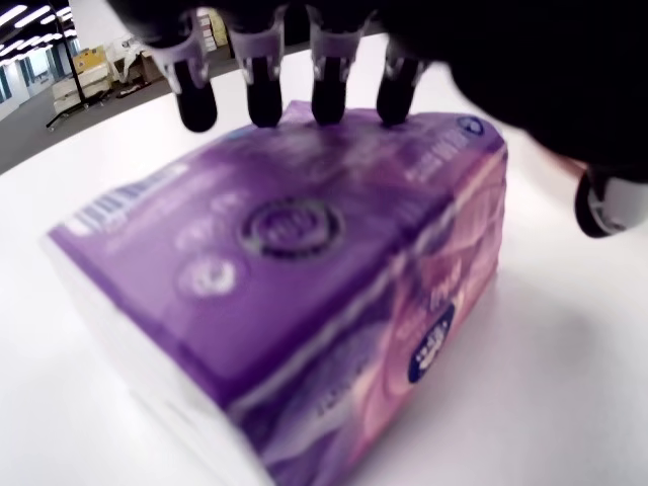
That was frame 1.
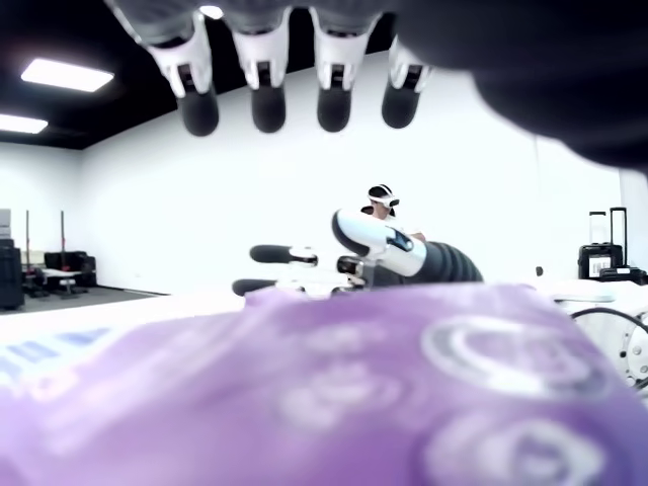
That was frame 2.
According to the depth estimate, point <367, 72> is 3.906 metres from the camera.
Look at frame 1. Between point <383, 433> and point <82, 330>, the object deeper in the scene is point <82, 330>.
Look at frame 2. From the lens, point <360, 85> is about 3.936 metres away.
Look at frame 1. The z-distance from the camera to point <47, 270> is 0.247 metres.
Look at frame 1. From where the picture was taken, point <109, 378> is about 0.163 metres away.
